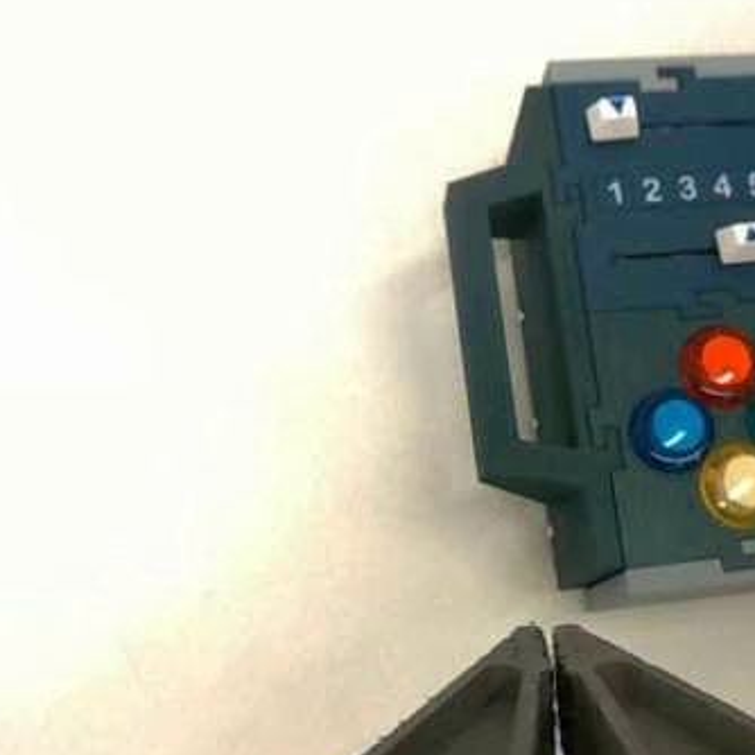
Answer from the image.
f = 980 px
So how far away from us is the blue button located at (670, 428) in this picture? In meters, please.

0.361

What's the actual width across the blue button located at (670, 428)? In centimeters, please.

3.0

